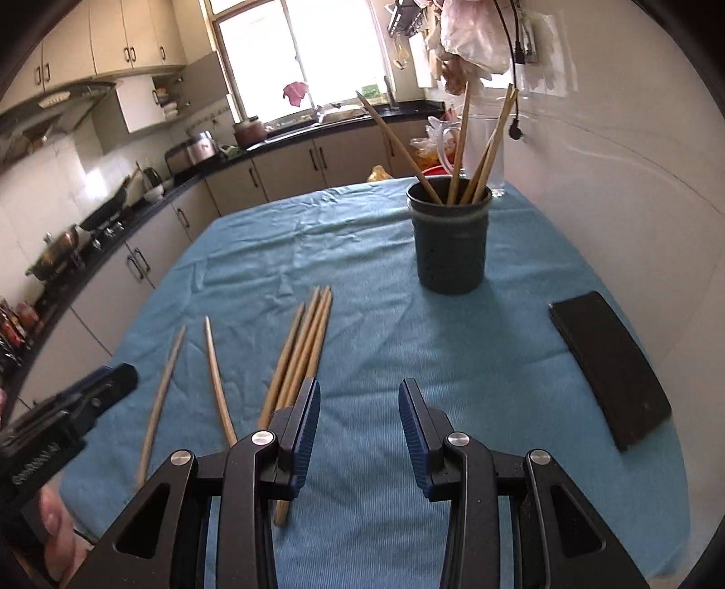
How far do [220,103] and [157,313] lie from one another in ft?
6.616

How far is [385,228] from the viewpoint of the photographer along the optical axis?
39.8 cm

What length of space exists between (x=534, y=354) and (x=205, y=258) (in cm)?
53.2

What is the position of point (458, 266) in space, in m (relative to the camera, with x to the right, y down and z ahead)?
(0.096, -0.045, 0.249)

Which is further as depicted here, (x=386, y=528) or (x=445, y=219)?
(x=445, y=219)

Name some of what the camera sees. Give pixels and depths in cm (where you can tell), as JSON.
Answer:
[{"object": "clear glass mug", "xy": [473, 137]}, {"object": "dark grey cup", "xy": [451, 245], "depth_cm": 23.4}, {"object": "black phone", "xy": [607, 367]}]

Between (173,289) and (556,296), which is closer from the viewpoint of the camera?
(556,296)

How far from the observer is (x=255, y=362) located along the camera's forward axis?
0.860 feet

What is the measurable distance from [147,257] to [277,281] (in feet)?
3.512

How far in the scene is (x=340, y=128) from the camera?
1.214 metres

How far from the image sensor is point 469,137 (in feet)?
1.230

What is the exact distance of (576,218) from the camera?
1.305ft

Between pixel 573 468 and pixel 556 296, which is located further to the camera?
pixel 556 296

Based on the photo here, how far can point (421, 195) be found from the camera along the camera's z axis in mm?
259

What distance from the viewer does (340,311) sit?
0.291 meters

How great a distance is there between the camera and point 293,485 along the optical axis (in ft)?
0.218

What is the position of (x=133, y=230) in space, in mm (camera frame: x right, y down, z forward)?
(-980, -364, 888)

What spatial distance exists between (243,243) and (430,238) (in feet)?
1.205
